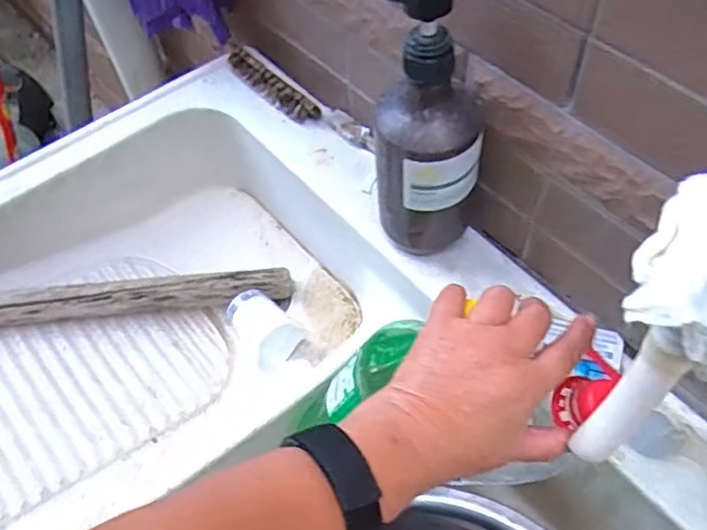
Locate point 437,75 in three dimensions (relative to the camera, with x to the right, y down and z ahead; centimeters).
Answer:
(5.9, -13.4, 44.9)

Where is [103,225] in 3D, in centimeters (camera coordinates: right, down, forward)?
(-28.4, -4.5, 72.5)

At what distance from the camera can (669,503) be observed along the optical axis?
47.4cm

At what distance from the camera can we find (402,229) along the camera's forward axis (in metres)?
0.56

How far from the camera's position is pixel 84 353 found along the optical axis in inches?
25.35

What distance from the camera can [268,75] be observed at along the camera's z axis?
0.72 meters

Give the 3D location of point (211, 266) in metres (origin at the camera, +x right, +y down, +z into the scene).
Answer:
(-0.165, 0.002, 0.744)

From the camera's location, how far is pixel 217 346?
0.68m

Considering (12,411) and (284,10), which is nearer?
(12,411)

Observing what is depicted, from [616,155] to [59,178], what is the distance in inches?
21.19

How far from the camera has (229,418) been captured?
0.62 metres

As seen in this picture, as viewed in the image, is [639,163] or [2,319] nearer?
[639,163]

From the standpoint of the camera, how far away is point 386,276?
62.7 cm

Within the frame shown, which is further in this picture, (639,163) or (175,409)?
(175,409)

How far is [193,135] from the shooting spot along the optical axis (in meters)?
0.75

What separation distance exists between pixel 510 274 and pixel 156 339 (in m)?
0.37

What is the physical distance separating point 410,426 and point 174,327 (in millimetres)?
415

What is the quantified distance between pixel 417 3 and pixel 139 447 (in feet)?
1.48

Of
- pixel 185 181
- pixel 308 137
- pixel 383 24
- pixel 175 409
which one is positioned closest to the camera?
pixel 383 24

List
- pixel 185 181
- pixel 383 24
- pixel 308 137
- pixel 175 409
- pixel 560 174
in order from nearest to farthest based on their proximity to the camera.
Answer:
pixel 560 174, pixel 383 24, pixel 175 409, pixel 308 137, pixel 185 181

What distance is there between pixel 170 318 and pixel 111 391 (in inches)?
4.18

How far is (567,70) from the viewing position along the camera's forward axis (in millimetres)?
414

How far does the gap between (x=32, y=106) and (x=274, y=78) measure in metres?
1.48
